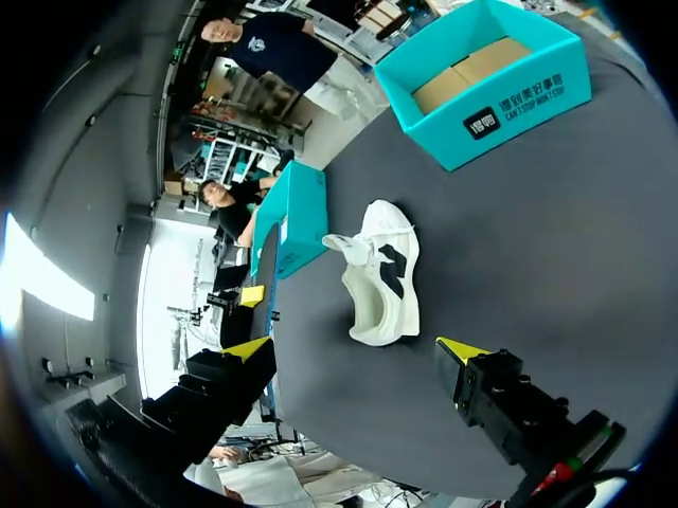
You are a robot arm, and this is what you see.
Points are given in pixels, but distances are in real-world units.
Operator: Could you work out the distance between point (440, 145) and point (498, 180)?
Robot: Estimated: 11.5cm.
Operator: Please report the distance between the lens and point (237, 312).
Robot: Approximately 32.0cm.
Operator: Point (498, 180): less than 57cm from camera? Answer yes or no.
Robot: yes
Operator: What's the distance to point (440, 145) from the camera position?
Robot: 31.0cm.
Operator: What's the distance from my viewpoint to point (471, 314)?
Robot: 31.5cm.
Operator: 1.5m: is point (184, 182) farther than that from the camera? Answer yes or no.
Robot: yes
